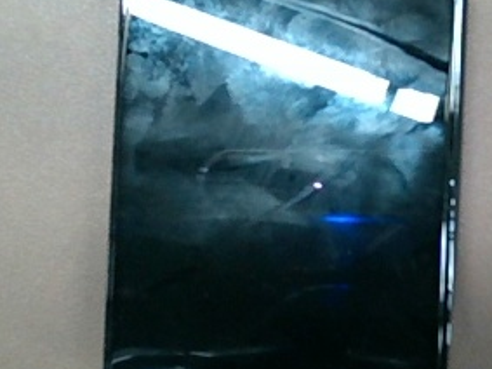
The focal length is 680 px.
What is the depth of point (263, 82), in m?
0.137
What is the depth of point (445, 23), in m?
0.135
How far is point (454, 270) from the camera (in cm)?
14.8
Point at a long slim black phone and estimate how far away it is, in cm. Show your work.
Position in the image: (287, 112)
Opposite edges: (111, 272), (450, 285)
Apparent size = √((450 - 111)² + (285 - 272)²) = 339 px
Real size ≈ 7.0 cm
Depth = focal length · real size / apparent size = 680 · 7.0 / 339 = 14.0 cm
